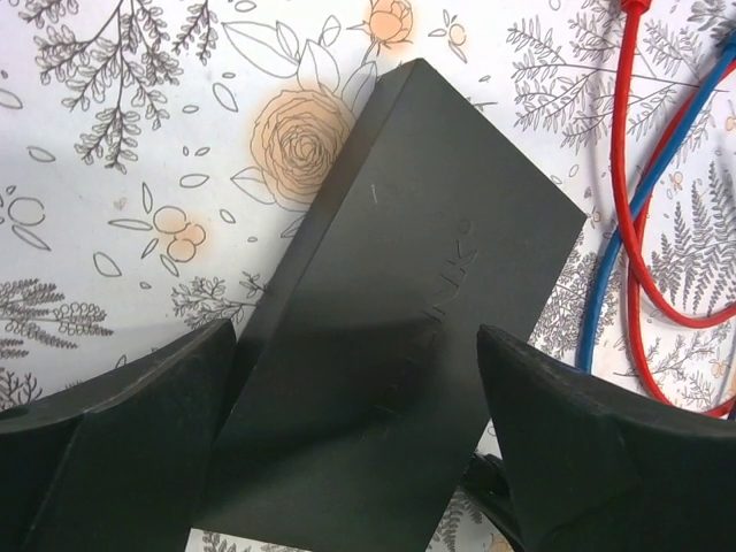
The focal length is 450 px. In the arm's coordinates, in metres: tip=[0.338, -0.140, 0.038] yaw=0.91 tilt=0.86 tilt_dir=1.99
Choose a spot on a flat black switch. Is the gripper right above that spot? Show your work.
Flat black switch: at (403, 288)
Spot straight below the gripper: (354, 334)
Gap right in the image ≈ 0.016 m
Gap up in the image ≈ 0.016 m
Image right, in the arm's axes = (cos(yaw), sin(yaw)) = (cos(0.91), sin(0.91)) = (0.614, 0.790)
Image up, in the arm's axes = (-sin(yaw), cos(yaw)) = (-0.790, 0.614)
Move = gap right × image right + gap up × image up = 0.016 × (0.614, 0.790) + 0.016 × (-0.790, 0.614) = (-0.003, 0.022) m
Target = tip + move = (0.338, -0.140) + (-0.003, 0.022) = (0.335, -0.118) m
Distance to move = √((-0.003)² + 0.022²) = 0.022 m
Lined up (within 0.02 m)? 0.022 ≥ 0.02, so no
